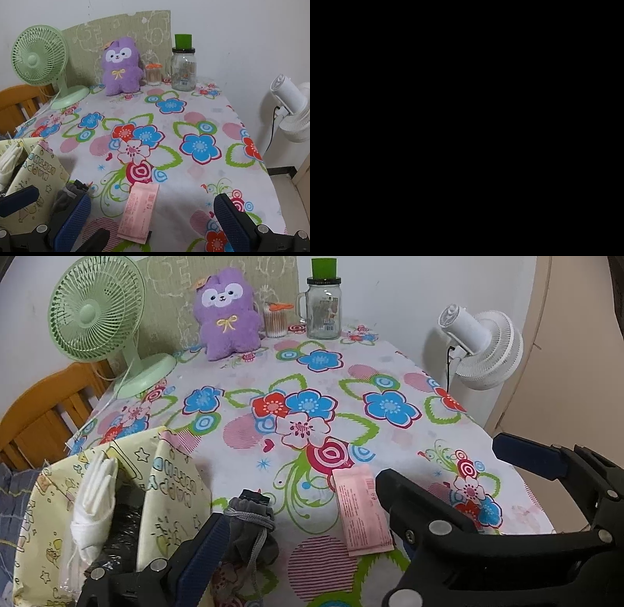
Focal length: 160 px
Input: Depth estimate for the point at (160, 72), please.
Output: ~54.9 cm
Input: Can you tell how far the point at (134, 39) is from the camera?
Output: ~54.7 cm
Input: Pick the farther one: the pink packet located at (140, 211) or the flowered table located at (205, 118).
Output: the flowered table
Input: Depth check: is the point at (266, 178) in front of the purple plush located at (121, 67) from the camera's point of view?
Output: yes
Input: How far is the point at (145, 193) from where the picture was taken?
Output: ~21.7 cm
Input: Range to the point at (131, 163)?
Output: ~27.3 cm
